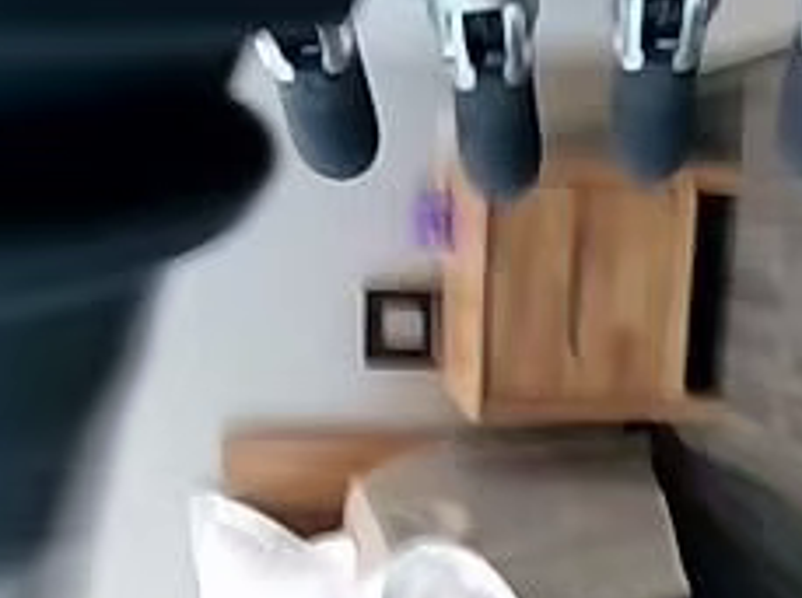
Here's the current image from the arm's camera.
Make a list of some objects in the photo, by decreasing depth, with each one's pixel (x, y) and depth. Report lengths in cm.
- black picture frame: [401, 319]; 184.0 cm
- wooden nightstand: [593, 295]; 161.1 cm

